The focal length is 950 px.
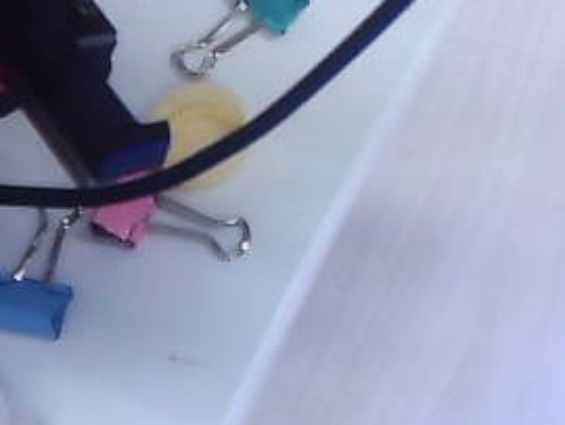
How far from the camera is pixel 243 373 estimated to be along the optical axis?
28.0cm

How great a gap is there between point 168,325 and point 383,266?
10.0 cm

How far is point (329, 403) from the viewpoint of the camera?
332 millimetres

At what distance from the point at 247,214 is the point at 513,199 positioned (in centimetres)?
11.8

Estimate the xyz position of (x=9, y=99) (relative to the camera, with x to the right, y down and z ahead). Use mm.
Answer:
(-59, -24, 207)

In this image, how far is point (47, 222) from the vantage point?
0.305 metres

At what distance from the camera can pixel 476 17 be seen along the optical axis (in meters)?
0.406

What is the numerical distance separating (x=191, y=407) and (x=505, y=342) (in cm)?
12.5

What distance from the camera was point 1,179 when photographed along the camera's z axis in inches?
12.37

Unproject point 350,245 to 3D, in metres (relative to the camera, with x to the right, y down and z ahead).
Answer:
(0.026, 0.013, 0.359)

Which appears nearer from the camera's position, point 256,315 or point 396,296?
point 256,315

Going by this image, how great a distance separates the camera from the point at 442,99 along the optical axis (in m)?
0.388

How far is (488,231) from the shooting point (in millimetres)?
360

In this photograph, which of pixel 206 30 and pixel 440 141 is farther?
pixel 440 141

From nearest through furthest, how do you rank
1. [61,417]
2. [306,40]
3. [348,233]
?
[61,417] → [306,40] → [348,233]

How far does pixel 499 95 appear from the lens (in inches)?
15.26

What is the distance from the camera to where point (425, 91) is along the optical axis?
39.0 cm

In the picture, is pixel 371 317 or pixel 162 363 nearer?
pixel 162 363

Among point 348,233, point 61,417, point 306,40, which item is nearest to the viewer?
point 61,417

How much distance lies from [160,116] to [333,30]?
0.070m

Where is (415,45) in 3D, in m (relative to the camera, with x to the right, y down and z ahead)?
(0.046, -0.058, 0.331)

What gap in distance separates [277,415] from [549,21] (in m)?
0.203

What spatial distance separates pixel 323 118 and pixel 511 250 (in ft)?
0.306
